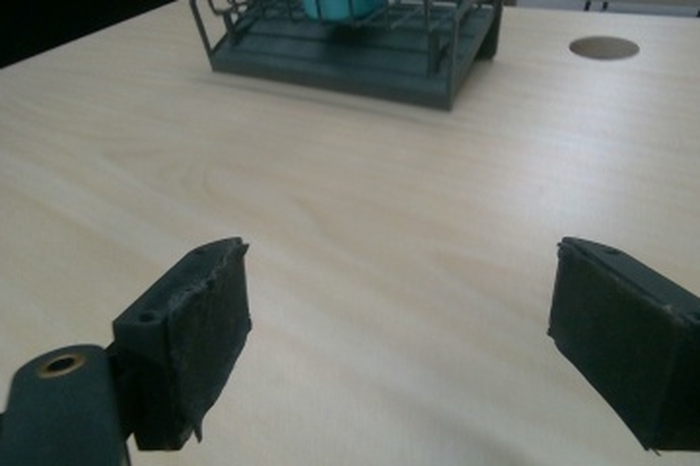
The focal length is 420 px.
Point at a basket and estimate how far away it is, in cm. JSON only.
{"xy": [349, 59], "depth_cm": 33.8}
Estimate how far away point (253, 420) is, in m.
0.154
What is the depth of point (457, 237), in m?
0.209
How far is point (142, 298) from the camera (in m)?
0.071
